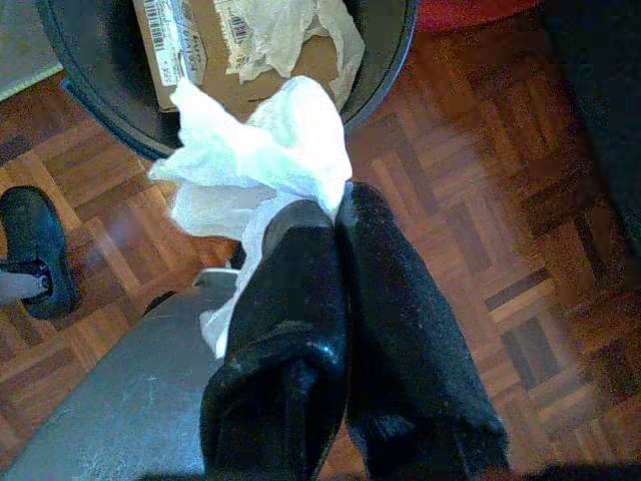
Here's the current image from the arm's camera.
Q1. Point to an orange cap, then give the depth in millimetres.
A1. I'd need a view that shows the orange cap, and this one doesn't.

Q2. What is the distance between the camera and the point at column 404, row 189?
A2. 672 mm

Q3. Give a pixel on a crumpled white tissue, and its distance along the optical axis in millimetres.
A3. column 265, row 151, 87 mm

